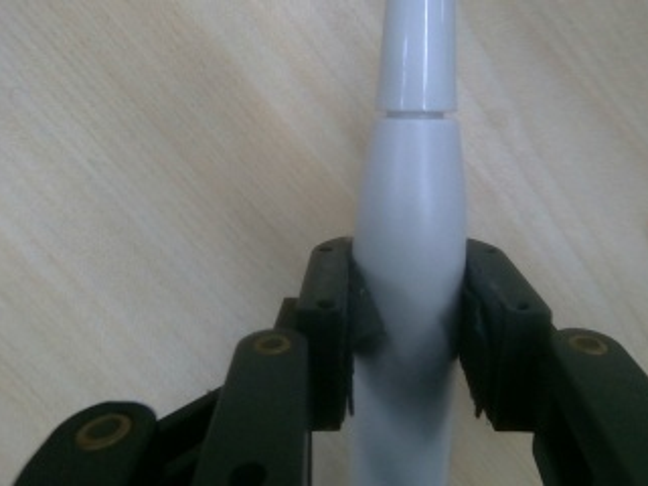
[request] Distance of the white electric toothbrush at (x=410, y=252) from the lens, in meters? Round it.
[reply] 0.08m
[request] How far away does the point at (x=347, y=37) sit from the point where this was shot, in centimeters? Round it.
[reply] 12cm
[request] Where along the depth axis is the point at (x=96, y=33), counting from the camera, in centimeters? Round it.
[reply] 13cm
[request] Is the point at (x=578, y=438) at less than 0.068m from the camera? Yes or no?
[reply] yes
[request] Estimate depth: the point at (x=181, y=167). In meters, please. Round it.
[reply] 0.13m
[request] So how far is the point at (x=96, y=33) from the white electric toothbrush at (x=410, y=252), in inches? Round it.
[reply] 4in
